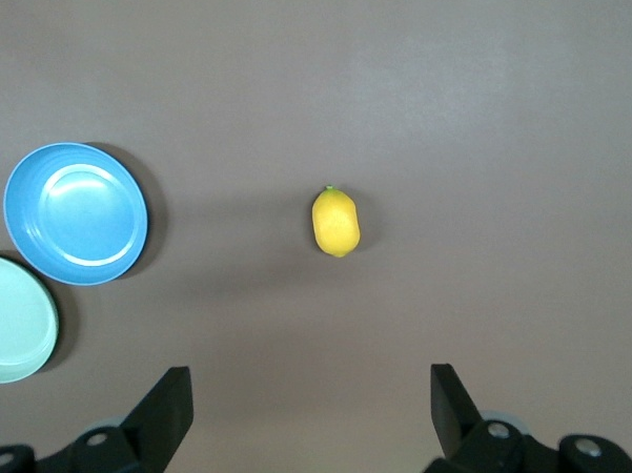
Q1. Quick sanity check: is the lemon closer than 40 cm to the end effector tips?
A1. yes

